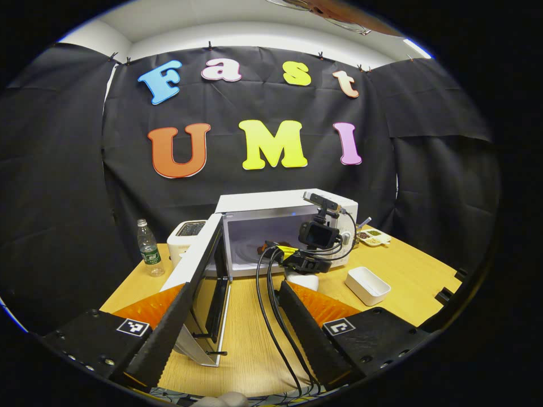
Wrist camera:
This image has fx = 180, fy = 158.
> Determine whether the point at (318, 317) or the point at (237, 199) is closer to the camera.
point at (318, 317)
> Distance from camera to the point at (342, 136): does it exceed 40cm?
Yes
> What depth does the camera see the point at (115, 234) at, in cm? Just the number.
58.9
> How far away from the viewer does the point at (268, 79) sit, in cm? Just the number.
78.7
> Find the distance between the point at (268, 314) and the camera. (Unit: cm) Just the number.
32.7
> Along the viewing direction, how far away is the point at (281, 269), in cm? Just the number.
47.6
